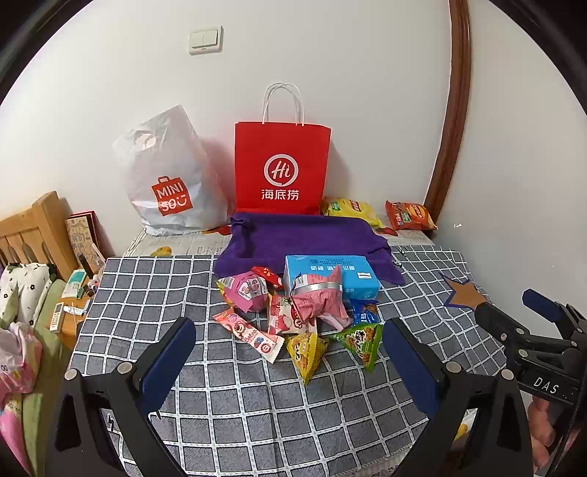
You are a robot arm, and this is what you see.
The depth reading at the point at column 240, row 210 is fifty-eight centimetres.
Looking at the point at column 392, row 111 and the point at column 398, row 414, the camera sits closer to the point at column 398, row 414.
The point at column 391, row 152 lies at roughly sixty-three centimetres from the camera.
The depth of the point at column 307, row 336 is twenty-seven centimetres.
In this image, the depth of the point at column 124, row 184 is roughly forty-four centimetres.
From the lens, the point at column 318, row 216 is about sixty centimetres away.
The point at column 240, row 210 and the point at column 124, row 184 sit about thirty-three centimetres from each other.
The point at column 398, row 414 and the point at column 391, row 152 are seventy centimetres apart.
